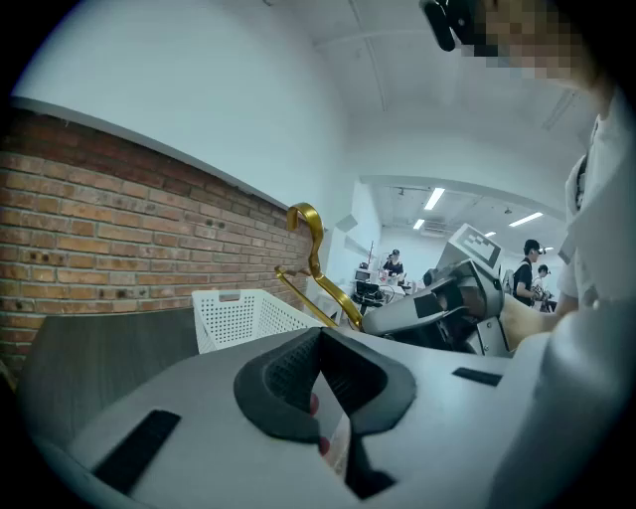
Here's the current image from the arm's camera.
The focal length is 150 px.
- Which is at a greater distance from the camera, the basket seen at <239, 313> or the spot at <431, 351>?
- The basket seen at <239, 313> is deeper.
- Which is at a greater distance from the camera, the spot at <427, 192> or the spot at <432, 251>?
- The spot at <432, 251> is deeper.
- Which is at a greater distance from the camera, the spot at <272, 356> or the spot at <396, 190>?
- The spot at <396, 190> is deeper.
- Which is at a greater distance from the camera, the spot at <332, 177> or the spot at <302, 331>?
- The spot at <332, 177> is deeper.
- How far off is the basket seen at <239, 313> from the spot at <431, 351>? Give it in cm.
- It comes to 57.9 cm.
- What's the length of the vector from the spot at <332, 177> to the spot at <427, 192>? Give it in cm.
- My estimate is 307.2 cm.
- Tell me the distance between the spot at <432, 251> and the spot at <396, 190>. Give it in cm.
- Just about 348.2 cm.
